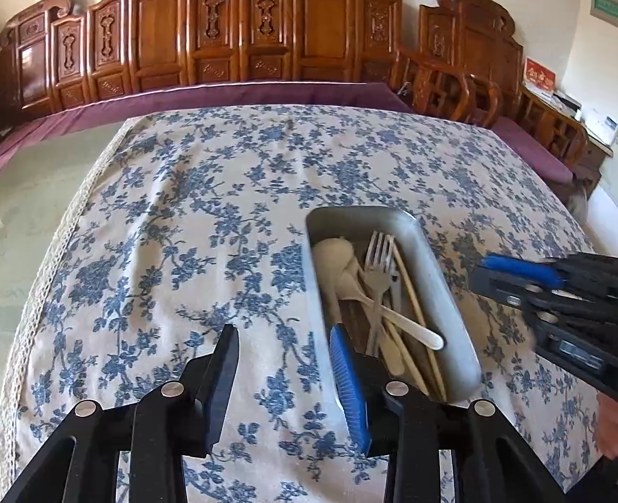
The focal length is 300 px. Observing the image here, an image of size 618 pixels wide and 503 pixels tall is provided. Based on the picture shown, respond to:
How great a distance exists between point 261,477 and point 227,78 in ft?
4.345

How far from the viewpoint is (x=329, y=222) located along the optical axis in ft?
1.051

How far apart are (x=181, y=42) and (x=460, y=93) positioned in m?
1.091

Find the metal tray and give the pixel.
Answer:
(427,281)

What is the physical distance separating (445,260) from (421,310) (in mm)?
100

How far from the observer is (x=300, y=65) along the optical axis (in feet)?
3.616

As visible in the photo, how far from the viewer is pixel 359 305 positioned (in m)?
0.274

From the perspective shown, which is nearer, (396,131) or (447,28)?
(396,131)

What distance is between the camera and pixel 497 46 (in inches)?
42.48

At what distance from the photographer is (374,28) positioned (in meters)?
1.036

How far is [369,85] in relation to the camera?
114.8 cm

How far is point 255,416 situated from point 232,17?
1343 mm

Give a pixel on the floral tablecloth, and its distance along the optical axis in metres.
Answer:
(188, 218), 0.354 metres

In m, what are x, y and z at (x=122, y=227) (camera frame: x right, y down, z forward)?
(-0.240, -0.032, 0.332)

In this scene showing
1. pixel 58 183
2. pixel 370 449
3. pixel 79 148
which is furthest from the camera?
pixel 79 148

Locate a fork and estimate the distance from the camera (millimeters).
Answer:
(378,252), 293 millimeters

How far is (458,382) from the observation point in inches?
8.84

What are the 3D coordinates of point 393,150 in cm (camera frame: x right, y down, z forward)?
(16.2, -19.0, 52.8)

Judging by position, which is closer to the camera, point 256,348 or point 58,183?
point 256,348

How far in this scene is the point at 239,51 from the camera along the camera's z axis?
1.024 m

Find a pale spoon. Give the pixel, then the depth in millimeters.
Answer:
(335, 258), 292 millimeters
